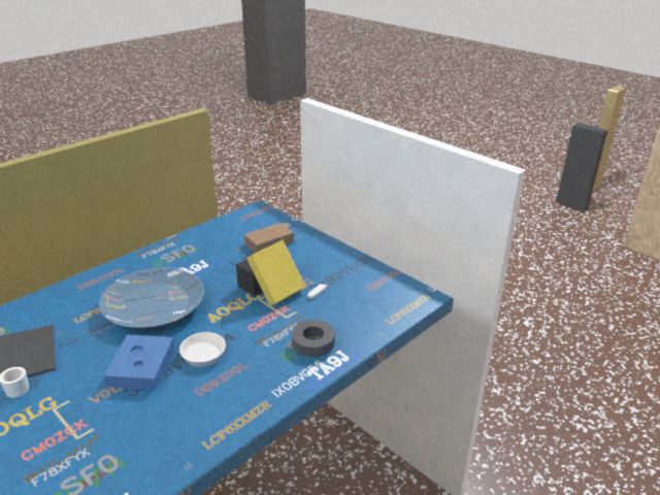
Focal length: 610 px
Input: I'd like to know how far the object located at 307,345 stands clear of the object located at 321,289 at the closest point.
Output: 0.077 m.
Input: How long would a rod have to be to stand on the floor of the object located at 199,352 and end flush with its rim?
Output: 0.010 m.
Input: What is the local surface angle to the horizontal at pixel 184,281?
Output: 33°.
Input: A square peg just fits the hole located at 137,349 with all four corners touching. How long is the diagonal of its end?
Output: 0.018 m.
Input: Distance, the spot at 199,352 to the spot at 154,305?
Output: 0.143 m.
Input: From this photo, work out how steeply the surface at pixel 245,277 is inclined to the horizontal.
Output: 89°.
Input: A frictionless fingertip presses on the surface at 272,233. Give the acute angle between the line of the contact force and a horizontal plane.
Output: 88°.
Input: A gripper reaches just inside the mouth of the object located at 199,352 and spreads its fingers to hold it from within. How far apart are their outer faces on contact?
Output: 0.062 m.
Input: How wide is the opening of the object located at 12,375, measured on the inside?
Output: 0.025 m.
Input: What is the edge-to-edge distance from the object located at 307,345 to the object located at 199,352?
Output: 0.097 m.
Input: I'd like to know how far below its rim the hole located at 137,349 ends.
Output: 0.004 m.
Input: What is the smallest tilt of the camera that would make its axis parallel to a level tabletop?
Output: 31°.
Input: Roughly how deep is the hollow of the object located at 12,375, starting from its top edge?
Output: 0.023 m.
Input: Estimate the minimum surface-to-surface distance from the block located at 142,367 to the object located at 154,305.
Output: 0.017 m.
